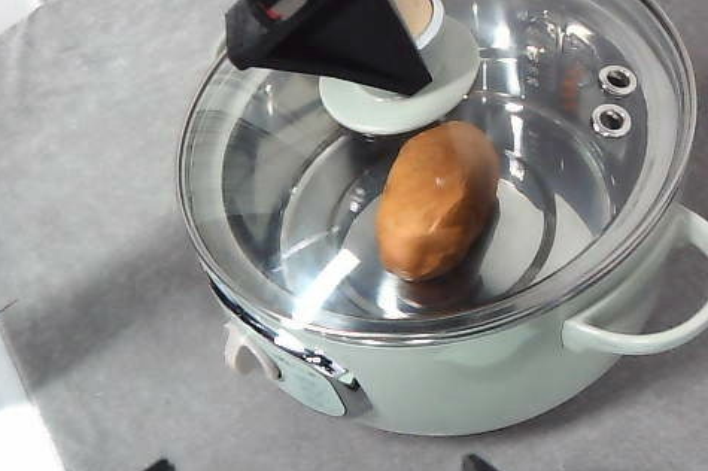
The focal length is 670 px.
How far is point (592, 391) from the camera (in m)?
0.378
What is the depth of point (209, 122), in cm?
36.7
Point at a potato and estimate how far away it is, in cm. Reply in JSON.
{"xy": [440, 197], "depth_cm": 34.0}
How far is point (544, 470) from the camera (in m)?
0.365
